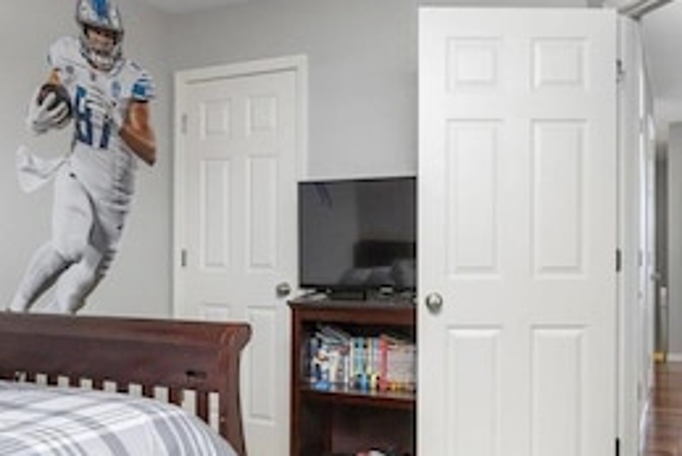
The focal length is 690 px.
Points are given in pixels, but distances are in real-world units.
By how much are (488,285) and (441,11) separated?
1.08m

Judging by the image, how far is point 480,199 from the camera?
2656 millimetres

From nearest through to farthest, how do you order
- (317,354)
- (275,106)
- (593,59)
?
(593,59)
(317,354)
(275,106)

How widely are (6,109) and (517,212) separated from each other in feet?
7.24

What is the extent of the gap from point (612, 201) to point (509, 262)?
457mm

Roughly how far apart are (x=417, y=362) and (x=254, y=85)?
5.84ft

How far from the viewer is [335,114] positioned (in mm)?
3495

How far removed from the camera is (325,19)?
3.55 m

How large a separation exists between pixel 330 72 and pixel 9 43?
1.43 m

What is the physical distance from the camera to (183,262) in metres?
3.92

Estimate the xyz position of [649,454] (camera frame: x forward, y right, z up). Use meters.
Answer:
(3.64, 1.70, -1.24)

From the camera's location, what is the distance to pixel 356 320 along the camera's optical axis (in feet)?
9.55

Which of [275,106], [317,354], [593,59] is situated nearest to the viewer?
[593,59]

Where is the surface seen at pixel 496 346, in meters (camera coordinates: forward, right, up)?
(2.65, 0.62, -0.46)

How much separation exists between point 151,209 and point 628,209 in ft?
8.12

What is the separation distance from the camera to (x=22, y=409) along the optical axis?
178cm

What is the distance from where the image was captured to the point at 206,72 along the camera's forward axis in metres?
3.82

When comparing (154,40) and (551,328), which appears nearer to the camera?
(551,328)

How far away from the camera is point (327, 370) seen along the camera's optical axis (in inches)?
121

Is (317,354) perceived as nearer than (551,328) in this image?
No

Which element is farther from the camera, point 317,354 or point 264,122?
point 264,122

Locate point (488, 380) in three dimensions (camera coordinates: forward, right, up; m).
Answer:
(2.65, 0.59, -0.60)

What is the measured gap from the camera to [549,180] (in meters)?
2.62
